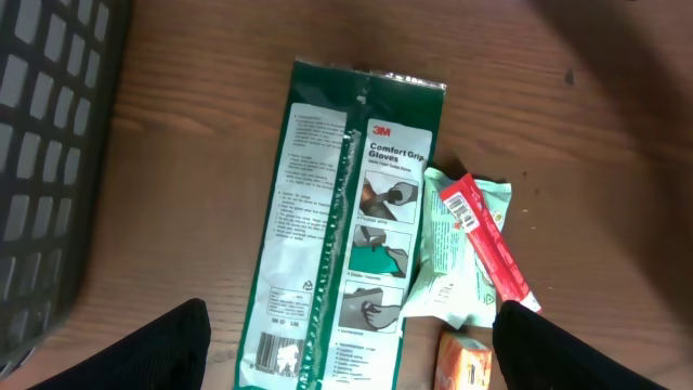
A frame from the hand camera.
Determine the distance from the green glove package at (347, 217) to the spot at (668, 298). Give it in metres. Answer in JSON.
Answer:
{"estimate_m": 0.325}
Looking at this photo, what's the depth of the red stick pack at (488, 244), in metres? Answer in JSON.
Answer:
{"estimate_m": 0.293}
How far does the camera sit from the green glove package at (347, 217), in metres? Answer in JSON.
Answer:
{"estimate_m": 0.300}
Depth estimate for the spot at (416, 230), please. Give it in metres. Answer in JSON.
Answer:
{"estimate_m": 0.307}
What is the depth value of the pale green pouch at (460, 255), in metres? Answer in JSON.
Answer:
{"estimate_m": 0.288}
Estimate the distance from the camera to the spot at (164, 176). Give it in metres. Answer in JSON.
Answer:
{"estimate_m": 0.302}
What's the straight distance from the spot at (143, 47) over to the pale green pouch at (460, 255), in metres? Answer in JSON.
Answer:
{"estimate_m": 0.329}
